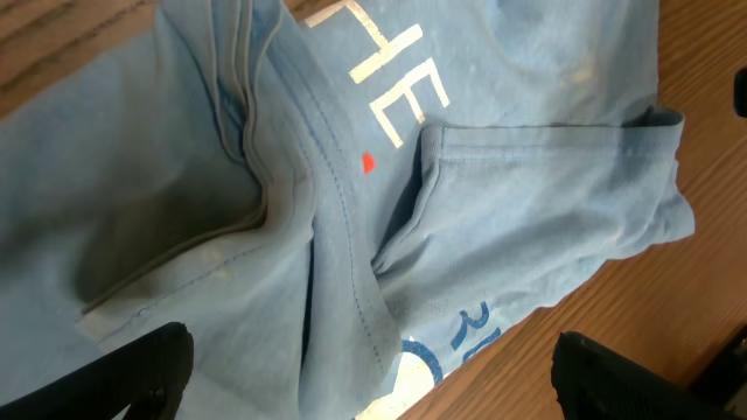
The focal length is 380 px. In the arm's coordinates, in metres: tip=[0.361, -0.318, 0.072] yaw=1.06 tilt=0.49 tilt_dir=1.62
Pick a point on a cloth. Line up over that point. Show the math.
Cloth: pixel (339, 184)
Where the gripper would land: (311, 271)
Error right in the image ~ 0.012 m
Error up in the image ~ 0.033 m
Image right, in the arm's axes = (cos(yaw), sin(yaw)) = (cos(1.06), sin(1.06)) = (0.489, 0.872)
Image up, in the arm's axes = (-sin(yaw), cos(yaw)) = (-0.872, 0.489)
Move = error right * image right + error up * image up = 0.012 * (0.489, 0.872) + 0.033 * (-0.872, 0.489) = (-0.023, 0.027) m
Goal = tip + move = (0.361, -0.318) + (-0.023, 0.027) = (0.338, -0.291) m
Length of the move = sqrt((-0.023)**2 + 0.027**2) = 0.035 m
Already lined up (within 0.02 m)? 0.035 >= 0.02, so no
